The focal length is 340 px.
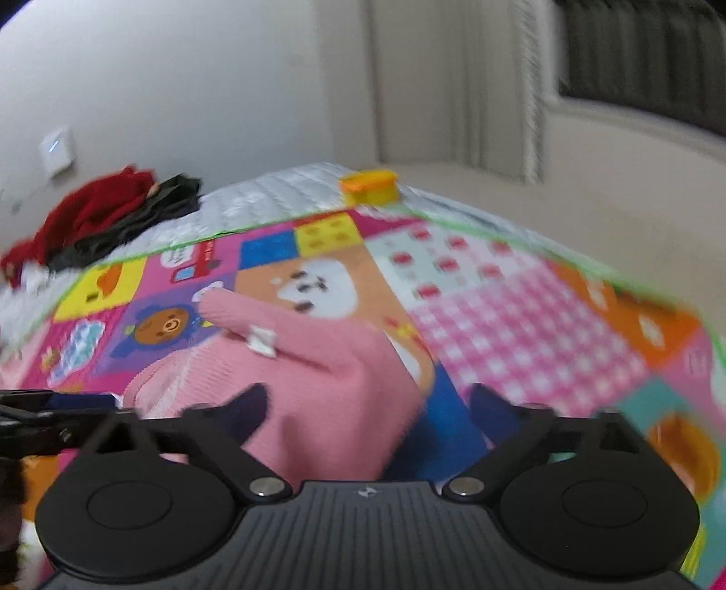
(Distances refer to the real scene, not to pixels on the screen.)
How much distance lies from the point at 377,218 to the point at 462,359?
1.100 feet

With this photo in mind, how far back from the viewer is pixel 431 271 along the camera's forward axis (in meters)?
0.414

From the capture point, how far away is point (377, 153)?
4.646 feet

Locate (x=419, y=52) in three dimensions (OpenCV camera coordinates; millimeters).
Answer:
(240, -1171, 1216)

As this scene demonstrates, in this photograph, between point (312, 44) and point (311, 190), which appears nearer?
point (311, 190)

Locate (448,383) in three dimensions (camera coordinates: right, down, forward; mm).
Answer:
(66, 60, 264)

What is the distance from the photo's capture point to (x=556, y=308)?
12.55 inches

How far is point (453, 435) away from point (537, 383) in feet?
0.288

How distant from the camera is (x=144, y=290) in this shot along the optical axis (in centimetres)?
46.9

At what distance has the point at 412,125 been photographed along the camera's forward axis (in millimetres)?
1405

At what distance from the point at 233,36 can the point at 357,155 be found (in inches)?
29.55

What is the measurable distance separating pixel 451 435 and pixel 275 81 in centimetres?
138.1

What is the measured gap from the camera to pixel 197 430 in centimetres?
7.2

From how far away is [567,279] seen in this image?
355 millimetres

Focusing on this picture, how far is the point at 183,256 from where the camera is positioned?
53.5cm

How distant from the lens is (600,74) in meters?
0.864

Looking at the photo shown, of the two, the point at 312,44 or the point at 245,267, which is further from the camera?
the point at 312,44

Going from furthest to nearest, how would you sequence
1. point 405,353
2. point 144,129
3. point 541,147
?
1. point 541,147
2. point 144,129
3. point 405,353

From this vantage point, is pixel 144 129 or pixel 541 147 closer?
pixel 144 129

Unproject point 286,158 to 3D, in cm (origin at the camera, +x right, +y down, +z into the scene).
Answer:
(-33.0, -61.4, 126.8)

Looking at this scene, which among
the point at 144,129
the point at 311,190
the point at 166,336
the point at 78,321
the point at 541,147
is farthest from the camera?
the point at 541,147

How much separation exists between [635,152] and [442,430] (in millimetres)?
1229

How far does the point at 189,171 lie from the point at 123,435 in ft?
4.443
